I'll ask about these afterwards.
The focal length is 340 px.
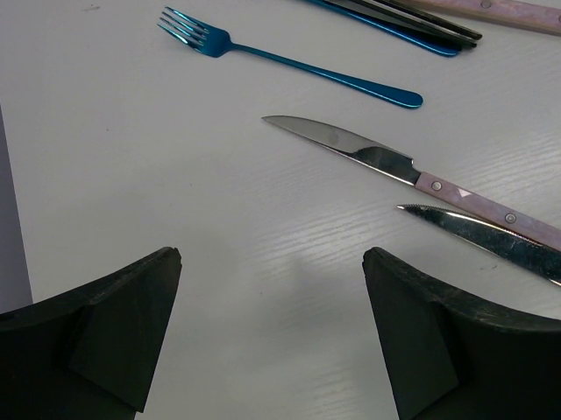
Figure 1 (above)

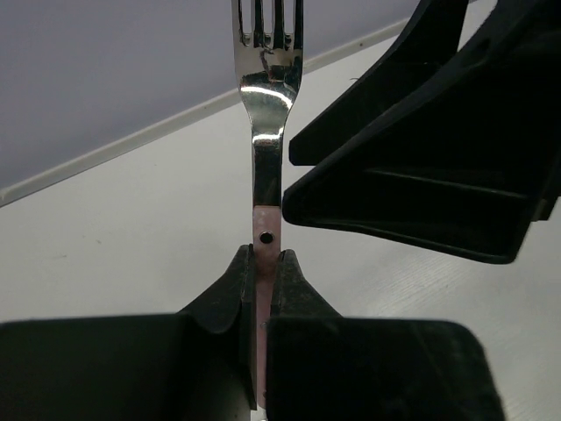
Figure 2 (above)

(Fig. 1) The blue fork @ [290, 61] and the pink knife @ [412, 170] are 12.3 centimetres apart.
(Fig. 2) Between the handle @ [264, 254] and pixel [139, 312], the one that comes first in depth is the handle @ [264, 254].
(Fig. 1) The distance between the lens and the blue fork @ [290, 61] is 25.9 centimetres.
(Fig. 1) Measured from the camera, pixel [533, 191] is 20.8 centimetres away.
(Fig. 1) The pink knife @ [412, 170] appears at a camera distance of 22.6 centimetres.
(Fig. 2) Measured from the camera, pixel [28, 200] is 52.0 centimetres away.
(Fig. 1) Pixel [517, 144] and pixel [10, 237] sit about 42.4 centimetres from each other.
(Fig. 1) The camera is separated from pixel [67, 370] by 7.4 centimetres.
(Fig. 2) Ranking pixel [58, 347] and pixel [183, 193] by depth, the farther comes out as pixel [183, 193].
